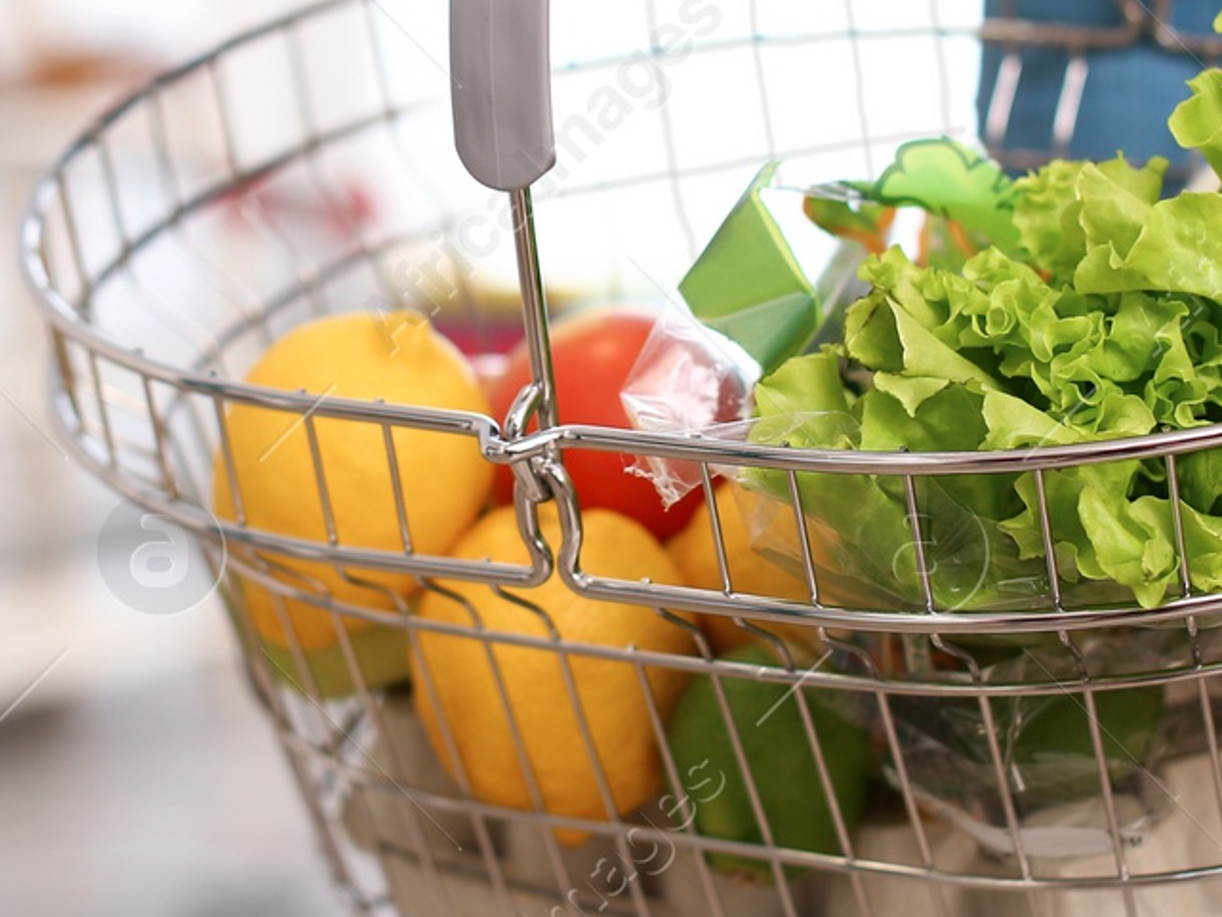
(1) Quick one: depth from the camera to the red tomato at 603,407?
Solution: 86.8 cm
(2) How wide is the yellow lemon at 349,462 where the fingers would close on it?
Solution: 6.4 cm
